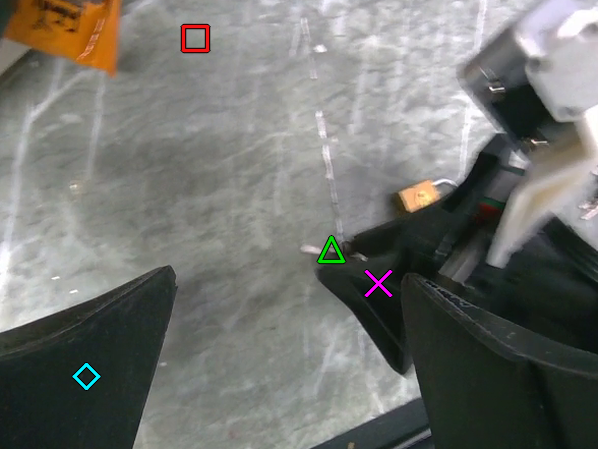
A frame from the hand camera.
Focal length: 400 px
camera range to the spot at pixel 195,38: 23.1 centimetres.
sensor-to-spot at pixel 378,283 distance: 19.6 centimetres.
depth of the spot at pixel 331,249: 26.4 centimetres.
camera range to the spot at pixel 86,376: 9.1 centimetres.
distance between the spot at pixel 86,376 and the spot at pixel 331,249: 18.8 centimetres.
